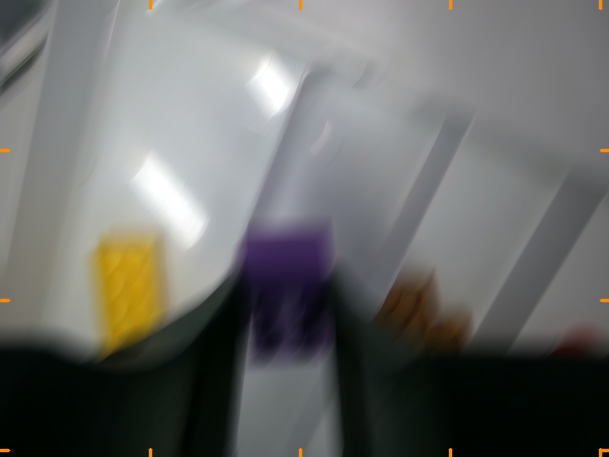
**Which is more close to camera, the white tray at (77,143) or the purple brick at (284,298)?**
I'd say the purple brick.

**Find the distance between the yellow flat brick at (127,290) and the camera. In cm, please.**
Looks like 21.2 centimeters.

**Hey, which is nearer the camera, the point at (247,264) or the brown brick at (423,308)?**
The point at (247,264) is closer.

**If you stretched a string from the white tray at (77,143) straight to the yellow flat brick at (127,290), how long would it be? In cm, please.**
That's roughly 8.4 centimeters.

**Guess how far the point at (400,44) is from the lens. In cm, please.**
Looks like 18.9 centimeters.

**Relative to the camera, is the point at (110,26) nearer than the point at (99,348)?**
Yep

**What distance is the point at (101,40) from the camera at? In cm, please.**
Approximately 18.1 centimeters.

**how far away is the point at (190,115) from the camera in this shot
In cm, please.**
Depth: 19.5 centimeters.

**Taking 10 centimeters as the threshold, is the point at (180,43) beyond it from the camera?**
Yep

